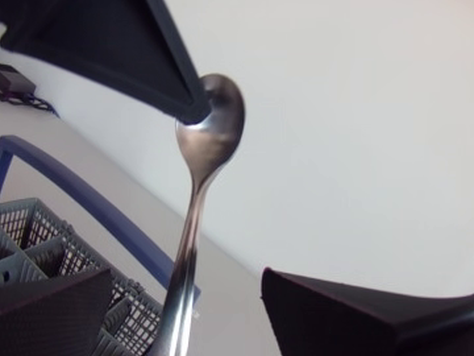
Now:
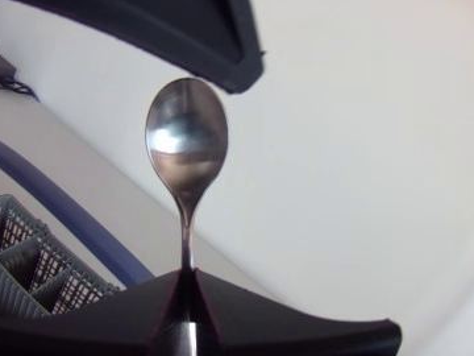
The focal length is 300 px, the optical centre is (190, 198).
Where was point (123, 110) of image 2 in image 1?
[140, 125]
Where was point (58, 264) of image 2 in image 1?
[82, 262]
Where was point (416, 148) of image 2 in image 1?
[424, 152]
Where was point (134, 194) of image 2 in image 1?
[153, 205]
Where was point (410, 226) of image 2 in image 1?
[421, 229]
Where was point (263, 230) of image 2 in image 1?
[278, 238]
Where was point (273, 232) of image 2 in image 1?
[287, 240]
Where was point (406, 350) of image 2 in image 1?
hidden
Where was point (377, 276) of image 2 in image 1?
[390, 280]
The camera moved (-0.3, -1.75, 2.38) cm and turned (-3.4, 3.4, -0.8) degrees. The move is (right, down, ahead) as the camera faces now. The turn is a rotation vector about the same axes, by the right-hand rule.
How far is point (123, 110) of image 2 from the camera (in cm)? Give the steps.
Match in image 1: (140, 125)
Lens distortion: small
Without the rotation = (140, 125) rotated by (3.4, -3.4, 0.8) degrees = (122, 104)
Disparity in y = 104 − 110 = -6 px, too small to triangulate
Depth by eye ≈ 75.3 cm
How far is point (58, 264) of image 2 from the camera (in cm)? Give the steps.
Match in image 1: (82, 262)
Lens distortion: too large to triangulate
Depth by eye ≈ 28.2 cm
